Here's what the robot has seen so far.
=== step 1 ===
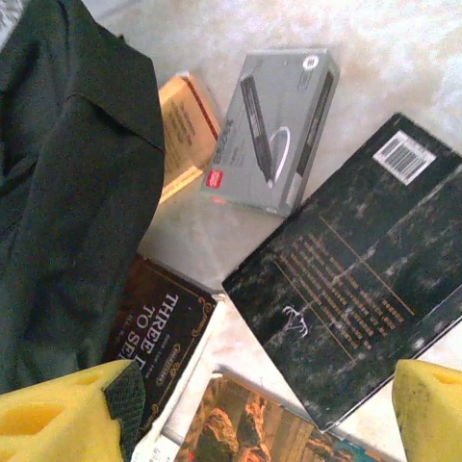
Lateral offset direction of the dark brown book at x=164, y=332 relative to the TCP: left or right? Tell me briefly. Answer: Left, as far as I can tell.
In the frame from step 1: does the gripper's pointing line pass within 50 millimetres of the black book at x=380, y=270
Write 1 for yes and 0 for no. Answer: 0
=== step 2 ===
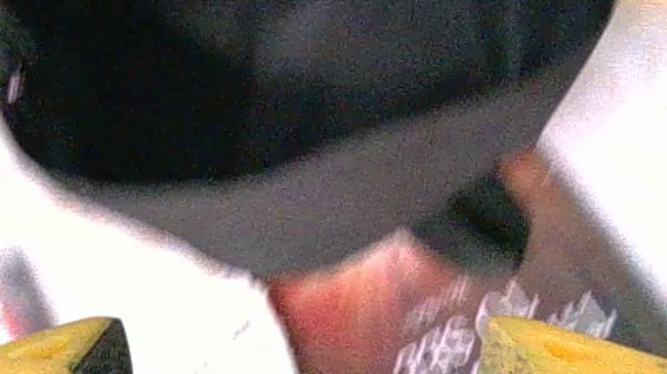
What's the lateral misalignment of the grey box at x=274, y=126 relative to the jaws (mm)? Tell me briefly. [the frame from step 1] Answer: Maybe 9 millimetres right.
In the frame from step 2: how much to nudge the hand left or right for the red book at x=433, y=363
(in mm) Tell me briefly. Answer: 56 millimetres right, roughly.
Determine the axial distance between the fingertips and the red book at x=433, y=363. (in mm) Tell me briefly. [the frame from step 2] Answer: About 130 millimetres along the axis.
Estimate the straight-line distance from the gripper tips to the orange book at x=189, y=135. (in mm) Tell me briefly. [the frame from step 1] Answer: It's 333 millimetres.
